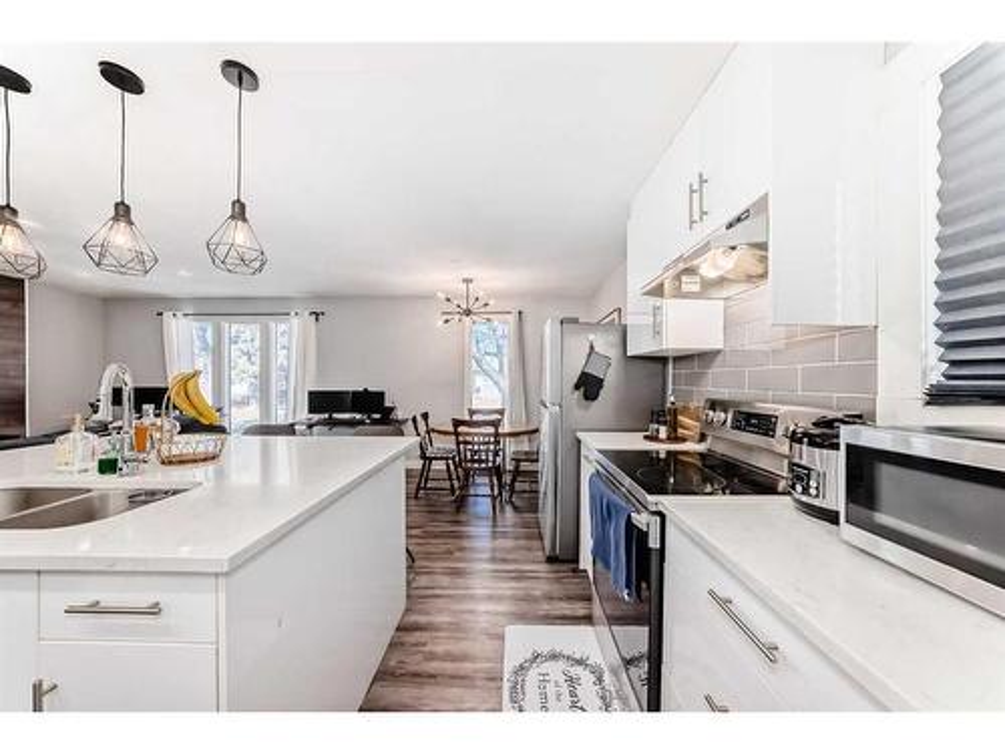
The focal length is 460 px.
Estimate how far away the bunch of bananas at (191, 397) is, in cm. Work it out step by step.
Edge pixels: (182, 371), (206, 425)
Actual size ≈ 22.8 cm
Size in pixels = √((206 − 182)² + (425 − 371)²) = 59 px
Distance from the camera = focal length × actual size ÷ size in pixels = 460 × 22.8 ÷ 59 = 177.8 cm
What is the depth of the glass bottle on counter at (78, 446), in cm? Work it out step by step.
Edge pixels: (76, 414), (76, 472)
Actual size ≈ 18.5 cm
Size in pixels = 472 − 414 = 58 px
Distance from the camera = focal length × actual size ÷ size in pixels = 460 × 18.5 ÷ 58 = 146.7 cm
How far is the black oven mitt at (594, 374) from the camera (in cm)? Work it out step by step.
Edge pixels: (602, 353), (583, 399)
Actual size ≈ 32.9 cm
Size in pixels = √((602 − 583)² + (399 − 353)²) = 50 px
Distance from the camera = focal length × actual size ÷ size in pixels = 460 × 32.9 ÷ 50 = 302.7 cm
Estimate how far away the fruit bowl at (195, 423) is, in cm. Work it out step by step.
Edge pixels: (192, 369), (191, 463)
Actual size ≈ 34.3 cm
Size in pixels = √((192 − 191)² + (463 − 369)²) = 94 px
Distance from the camera = focal length × actual size ÷ size in pixels = 460 × 34.3 ÷ 94 = 167.9 cm
